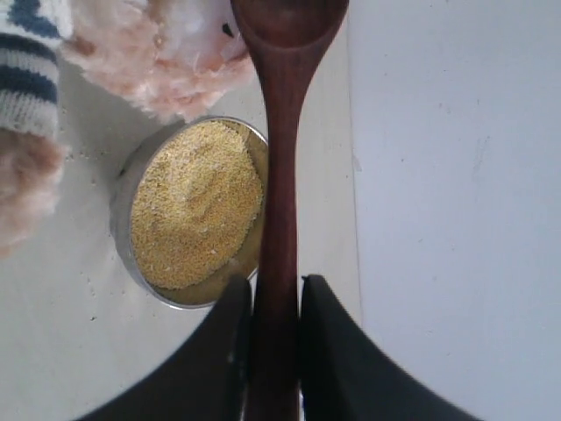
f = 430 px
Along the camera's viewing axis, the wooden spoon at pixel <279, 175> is 109 millimeters out.
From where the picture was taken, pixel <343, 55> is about 490 millimeters away.
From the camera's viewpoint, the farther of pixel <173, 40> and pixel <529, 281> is pixel <529, 281>.
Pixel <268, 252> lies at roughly 103 millimeters from the camera.
